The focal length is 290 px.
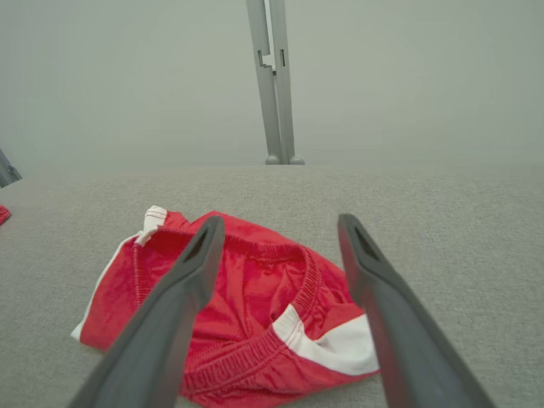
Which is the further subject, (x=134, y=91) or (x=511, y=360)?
(x=134, y=91)

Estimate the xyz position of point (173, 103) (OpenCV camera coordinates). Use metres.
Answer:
(-0.261, -0.268, 0.756)

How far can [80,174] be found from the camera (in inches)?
21.14

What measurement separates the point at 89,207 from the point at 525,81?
2.734 ft

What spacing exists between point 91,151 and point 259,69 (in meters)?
0.618

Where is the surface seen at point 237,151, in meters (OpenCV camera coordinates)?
(-0.095, -0.147, 0.804)

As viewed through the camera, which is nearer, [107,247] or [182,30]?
[107,247]

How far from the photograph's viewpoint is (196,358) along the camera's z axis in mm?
191

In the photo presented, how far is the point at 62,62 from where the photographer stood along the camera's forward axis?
0.748m

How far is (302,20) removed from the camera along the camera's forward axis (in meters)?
0.584

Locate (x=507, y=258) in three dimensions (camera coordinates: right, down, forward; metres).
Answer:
(0.219, 0.051, 0.263)

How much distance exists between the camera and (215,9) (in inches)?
24.01

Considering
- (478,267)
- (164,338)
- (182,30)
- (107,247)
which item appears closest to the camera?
(164,338)

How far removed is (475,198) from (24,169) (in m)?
1.330

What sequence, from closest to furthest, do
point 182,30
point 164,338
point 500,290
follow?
point 164,338 → point 500,290 → point 182,30

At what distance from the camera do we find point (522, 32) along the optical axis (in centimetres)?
51.7

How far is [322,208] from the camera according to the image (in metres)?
0.353

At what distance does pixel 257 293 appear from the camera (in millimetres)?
218

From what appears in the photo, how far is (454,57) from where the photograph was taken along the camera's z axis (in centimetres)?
56.5

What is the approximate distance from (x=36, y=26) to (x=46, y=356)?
33.68 inches

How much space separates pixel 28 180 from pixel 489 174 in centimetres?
80.4

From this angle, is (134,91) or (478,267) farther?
(134,91)

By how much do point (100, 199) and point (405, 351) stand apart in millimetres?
470
